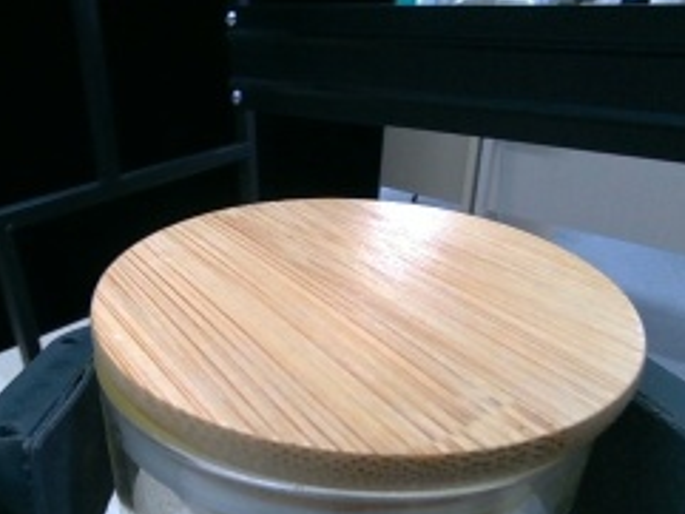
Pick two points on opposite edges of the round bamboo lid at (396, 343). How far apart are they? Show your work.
Physical size ~ 5.7 cm
Opposite edges: (95, 343), (643, 343)
Size in the image = 643 - 95 = 548 px
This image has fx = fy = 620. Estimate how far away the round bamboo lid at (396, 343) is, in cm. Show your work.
Distance from the camera = focal length * physical size / size in the image = 620 * 5.7 / 548 = 6.4 cm
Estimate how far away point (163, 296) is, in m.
0.071
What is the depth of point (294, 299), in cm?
7.0
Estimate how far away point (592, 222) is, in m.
1.490
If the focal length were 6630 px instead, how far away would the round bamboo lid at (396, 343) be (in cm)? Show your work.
Distance from the camera = focal length * physical size / size in the image = 6630 * 5.7 / 548 = 69.0 cm
